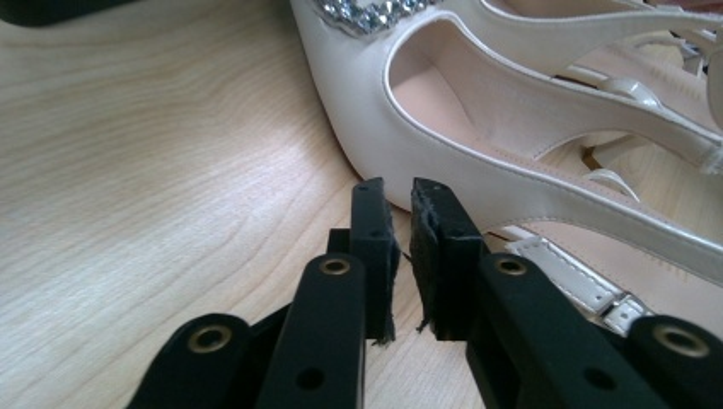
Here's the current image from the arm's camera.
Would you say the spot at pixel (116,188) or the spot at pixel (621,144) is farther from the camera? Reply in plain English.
The spot at pixel (621,144), it's more distant.

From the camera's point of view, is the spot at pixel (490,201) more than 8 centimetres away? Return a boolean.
True

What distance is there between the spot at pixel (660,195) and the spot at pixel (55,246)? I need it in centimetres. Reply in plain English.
They're about 35.0 centimetres apart.

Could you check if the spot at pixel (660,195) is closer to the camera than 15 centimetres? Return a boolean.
False

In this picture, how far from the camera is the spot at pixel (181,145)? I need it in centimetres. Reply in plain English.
The spot at pixel (181,145) sits about 13.5 centimetres away.

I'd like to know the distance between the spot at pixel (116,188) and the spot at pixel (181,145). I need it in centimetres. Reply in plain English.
roughly 2.6 centimetres

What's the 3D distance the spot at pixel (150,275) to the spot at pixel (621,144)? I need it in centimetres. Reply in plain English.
roughly 27.3 centimetres

